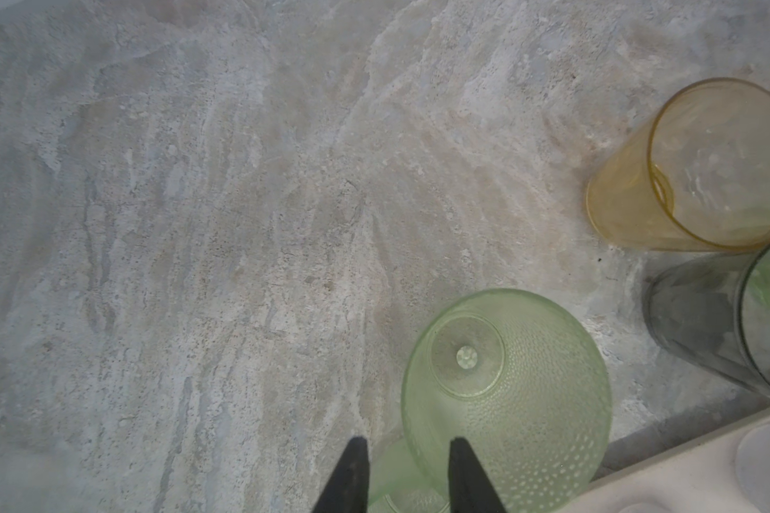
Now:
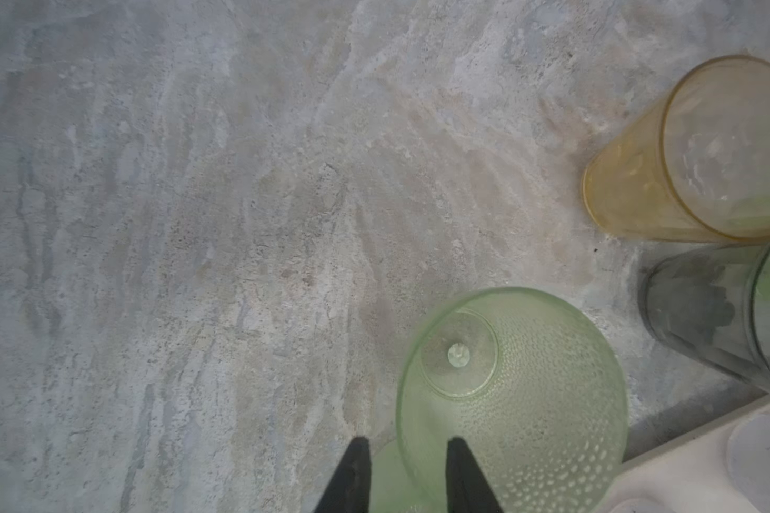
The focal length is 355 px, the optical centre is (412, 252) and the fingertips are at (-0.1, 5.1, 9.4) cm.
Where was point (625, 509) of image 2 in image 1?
[630, 512]
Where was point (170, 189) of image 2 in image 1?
[209, 203]
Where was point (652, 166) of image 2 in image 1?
[643, 179]
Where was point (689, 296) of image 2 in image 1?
[688, 304]
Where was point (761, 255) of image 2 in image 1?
[749, 263]
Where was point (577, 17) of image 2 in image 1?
[579, 41]
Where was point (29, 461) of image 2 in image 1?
[85, 442]
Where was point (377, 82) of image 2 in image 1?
[393, 106]
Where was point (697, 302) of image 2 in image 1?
[695, 310]
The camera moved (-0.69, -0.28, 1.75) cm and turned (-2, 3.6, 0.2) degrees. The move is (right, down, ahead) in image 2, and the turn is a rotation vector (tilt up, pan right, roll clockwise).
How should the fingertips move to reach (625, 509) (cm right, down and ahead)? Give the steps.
Same point in image 1: (630, 512)
Lens distortion: small
Without the rotation = (630, 512) rotated by (2, -3.6, -0.2) degrees = (597, 484)
Parallax in x = 597 - 625 = -28 px
Pixels from centre = 597 - 412 = 185 px
Depth = (focal length * move right - pixels from centre * move ahead) / parallax = (355 * (-0.69) - 185 * 1.75) / (-28) = (-244.95 - 323.75) / (-28) = -568.7 / (-28) = 20.3 cm
Right of the camera: about 12.2 cm
Down from the camera: about 13.8 cm
From the fingertips = (right, down, depth) - fingertips = (12.2, 13.8, 20.3) - (-0.1, 5.1, 9.4) = (12.3, 8.7, 10.9) cm
If I closed now, would that point be between the fingertips? no
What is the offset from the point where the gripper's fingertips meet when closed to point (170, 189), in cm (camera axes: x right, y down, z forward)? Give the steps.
Same point in image 1: (209, 203)
Lens distortion: small
Without the rotation = (209, 203) rotated by (2, -3.6, -0.2) degrees = (177, 189)
Parallax in x = 177 - 170 = 7 px, too small to triangulate
Depth by eye: about 21.0 cm
Right of the camera: about -14.3 cm
Down from the camera: about -3.5 cm
From the fingertips = (right, down, depth) - fingertips = (-14.3, -3.5, 21.0) - (-0.1, 5.1, 9.4) = (-14.2, -8.6, 11.6) cm
If I closed now, would that point be between the fingertips? no
